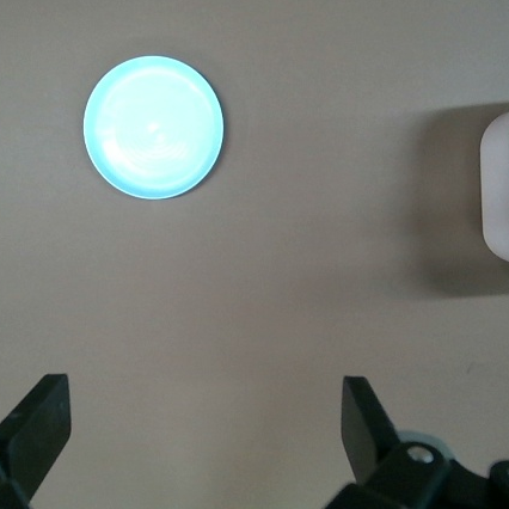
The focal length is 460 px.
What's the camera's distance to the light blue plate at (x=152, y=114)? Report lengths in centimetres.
The light blue plate at (x=152, y=114) appears at a camera distance of 61.6cm.
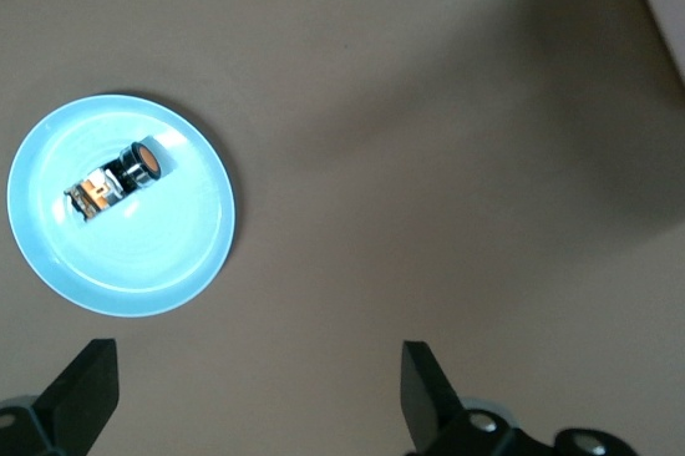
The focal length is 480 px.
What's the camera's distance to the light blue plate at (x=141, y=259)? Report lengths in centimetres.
The light blue plate at (x=141, y=259) appears at a camera distance of 41.1cm.
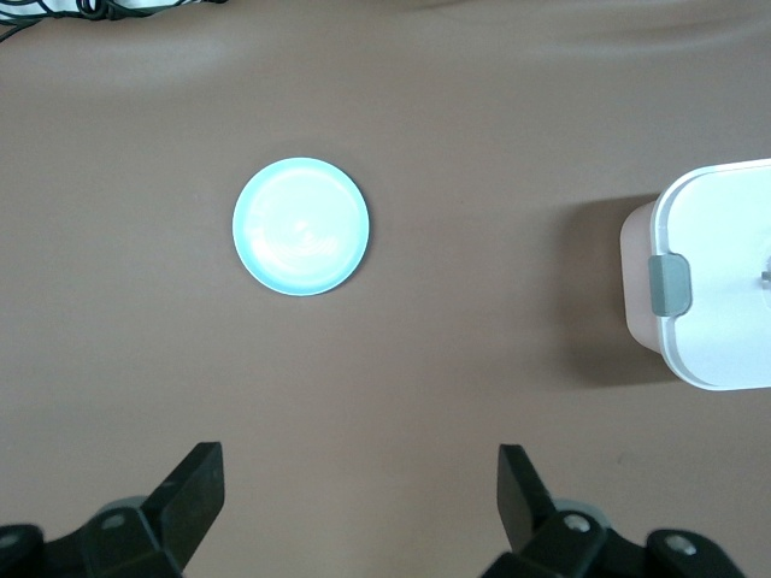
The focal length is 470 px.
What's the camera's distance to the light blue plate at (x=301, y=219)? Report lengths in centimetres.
The light blue plate at (x=301, y=219) appears at a camera distance of 63.9cm.
